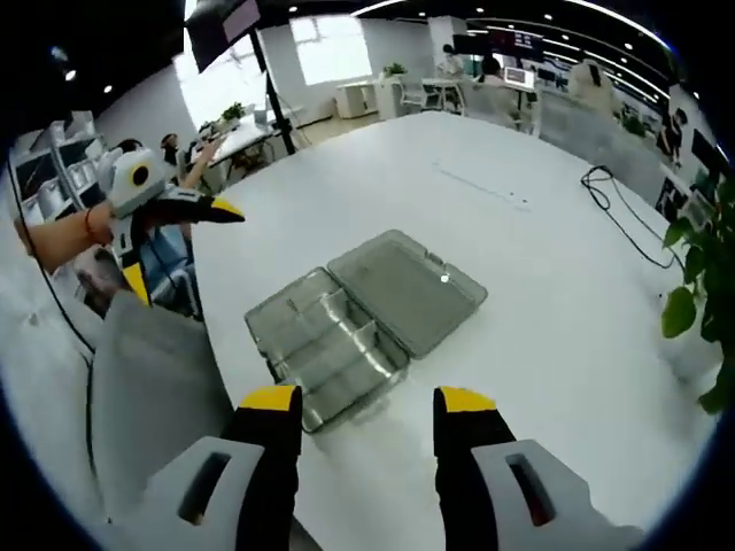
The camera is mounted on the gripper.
Operator: Looking at this photo, what's the depth of the surface at [394, 101] in centimetres? Just the number.
Robot: 288.7
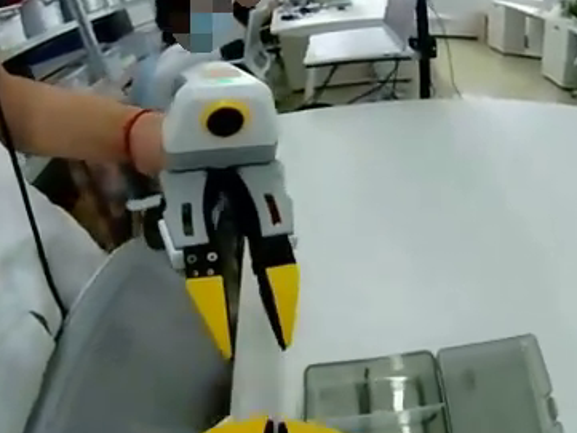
Operator: Looking at this photo, what's the depth of the surface at [83, 318] in centimetres? Just the number.
Robot: 23.2
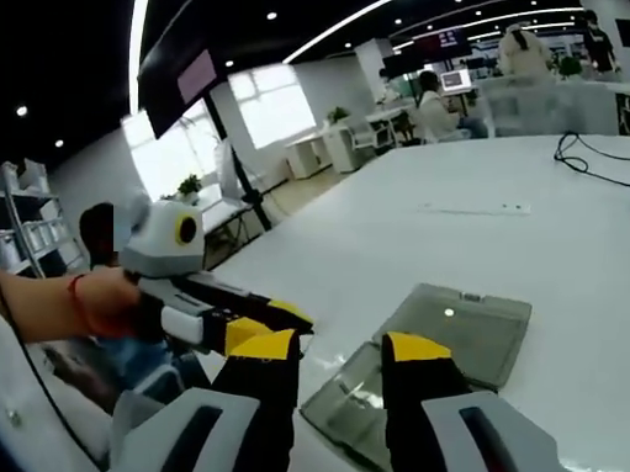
Operator: Looking at this photo, what's the depth of the surface at [380, 117] in centimetres? Just the number.
Robot: 320.1
